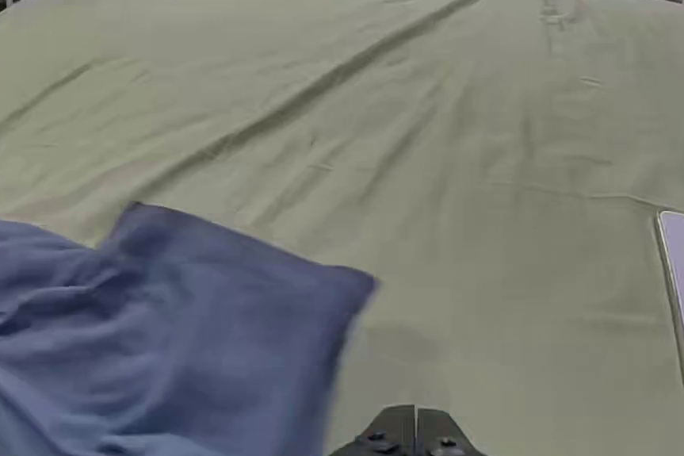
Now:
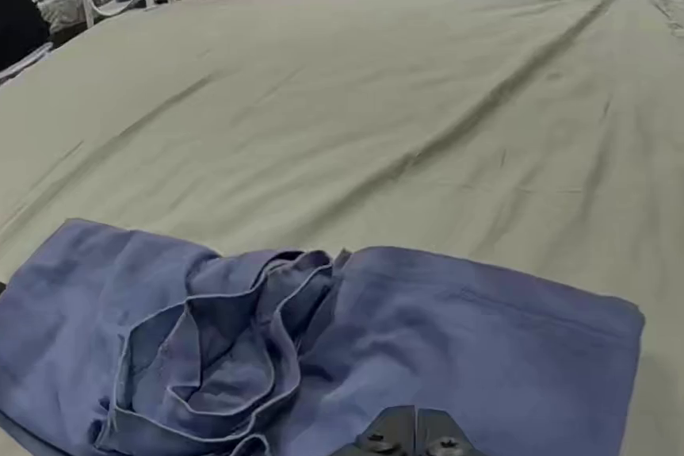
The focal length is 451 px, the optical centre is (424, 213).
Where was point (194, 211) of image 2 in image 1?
[47, 189]
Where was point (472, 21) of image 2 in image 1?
[342, 7]
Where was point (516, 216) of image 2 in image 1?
[304, 191]
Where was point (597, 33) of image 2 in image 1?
[461, 19]
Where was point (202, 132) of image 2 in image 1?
[71, 116]
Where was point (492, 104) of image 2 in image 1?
[323, 87]
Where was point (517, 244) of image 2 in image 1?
[295, 217]
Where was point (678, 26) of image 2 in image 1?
[553, 13]
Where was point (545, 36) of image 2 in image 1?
[406, 22]
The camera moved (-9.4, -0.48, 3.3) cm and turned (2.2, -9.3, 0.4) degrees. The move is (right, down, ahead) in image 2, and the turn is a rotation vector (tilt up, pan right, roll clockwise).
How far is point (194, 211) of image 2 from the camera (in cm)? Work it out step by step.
Match in image 1: (47, 189)
Lens distortion: too large to triangulate
Estimated depth ≈ 31.5 cm
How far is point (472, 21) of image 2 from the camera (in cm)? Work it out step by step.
Match in image 1: (342, 7)
Lens distortion: too large to triangulate
Estimated depth ≈ 62.9 cm
